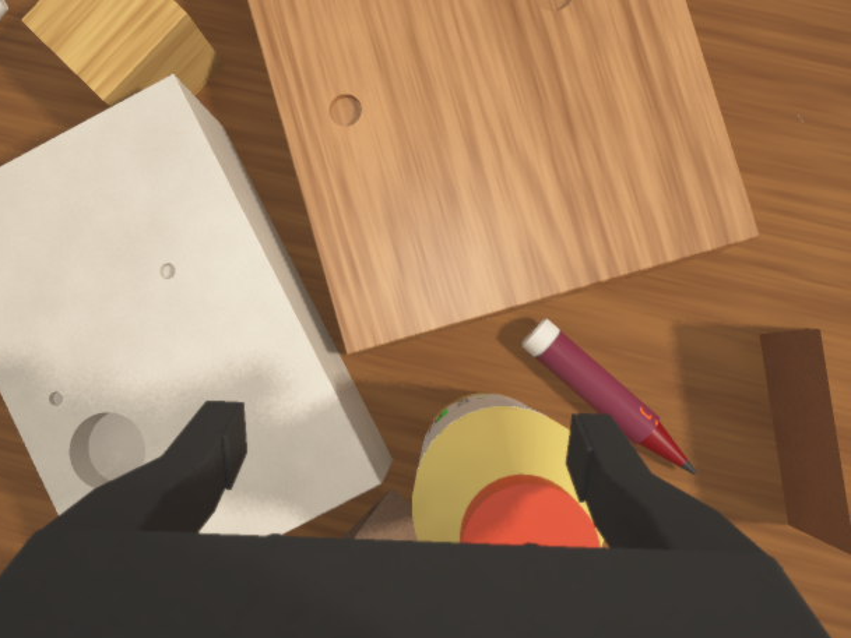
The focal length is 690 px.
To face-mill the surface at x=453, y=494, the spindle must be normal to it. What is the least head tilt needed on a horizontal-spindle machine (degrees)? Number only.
26

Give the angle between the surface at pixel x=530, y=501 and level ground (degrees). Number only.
0

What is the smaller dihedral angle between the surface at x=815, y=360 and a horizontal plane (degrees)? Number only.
90

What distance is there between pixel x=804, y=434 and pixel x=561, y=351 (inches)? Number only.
4

